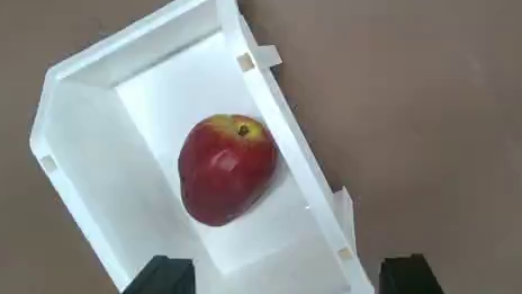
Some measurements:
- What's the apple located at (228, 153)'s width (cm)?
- About 6.8 cm.
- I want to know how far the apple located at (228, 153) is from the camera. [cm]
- About 31.0 cm.
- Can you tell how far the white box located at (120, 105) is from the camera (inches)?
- About 14.5 in.
